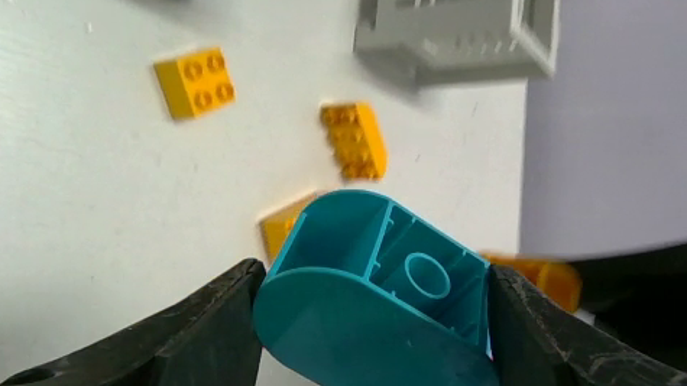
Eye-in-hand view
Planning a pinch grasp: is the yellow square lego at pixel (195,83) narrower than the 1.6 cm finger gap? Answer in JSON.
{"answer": false}
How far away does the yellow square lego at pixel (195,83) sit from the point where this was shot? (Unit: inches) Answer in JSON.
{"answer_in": 11.8}
